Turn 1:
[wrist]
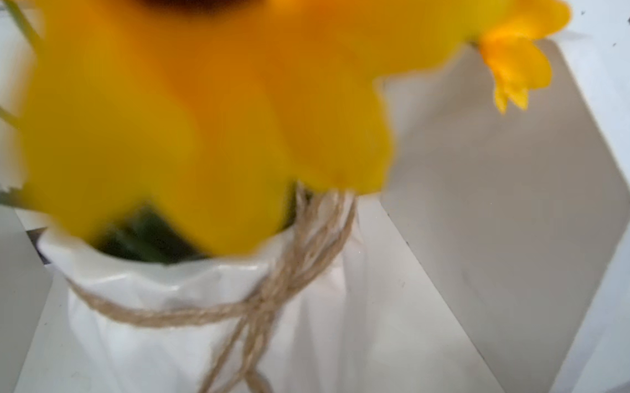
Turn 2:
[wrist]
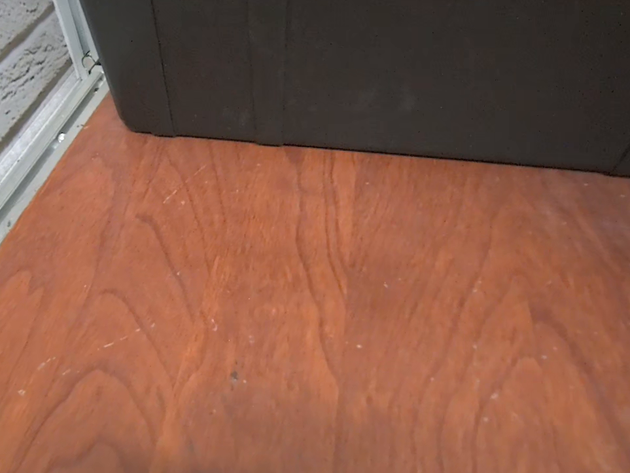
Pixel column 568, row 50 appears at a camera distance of 216 mm.
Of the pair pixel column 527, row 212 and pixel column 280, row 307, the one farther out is pixel column 527, row 212.
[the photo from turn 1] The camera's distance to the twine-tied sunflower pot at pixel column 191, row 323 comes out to 94 mm.
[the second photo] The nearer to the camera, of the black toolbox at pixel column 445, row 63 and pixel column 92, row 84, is the black toolbox at pixel column 445, row 63.
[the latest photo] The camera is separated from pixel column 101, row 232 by 225 mm.
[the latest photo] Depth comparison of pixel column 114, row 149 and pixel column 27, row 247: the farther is pixel column 114, row 149.
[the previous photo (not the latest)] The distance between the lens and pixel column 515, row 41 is 105 mm.
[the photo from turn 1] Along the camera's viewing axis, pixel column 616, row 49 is 231 mm out.
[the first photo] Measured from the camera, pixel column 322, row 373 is 118 mm away.
